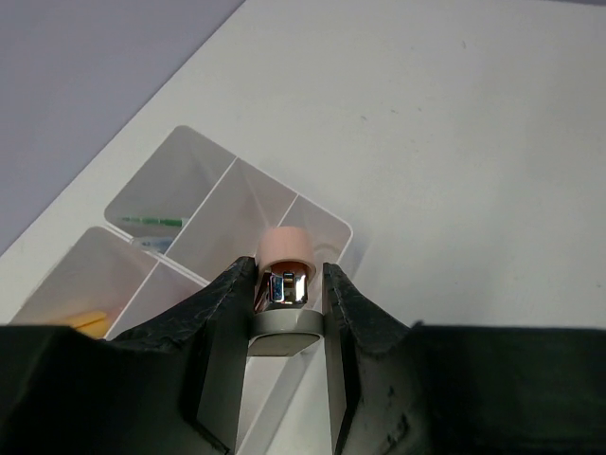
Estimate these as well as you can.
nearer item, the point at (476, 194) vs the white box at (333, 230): The white box at (333, 230)
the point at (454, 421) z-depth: 1.1 inches
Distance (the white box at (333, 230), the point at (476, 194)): 6.5 inches
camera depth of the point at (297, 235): 5.6 inches
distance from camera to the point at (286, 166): 16.5 inches
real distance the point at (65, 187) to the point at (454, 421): 21.3 inches
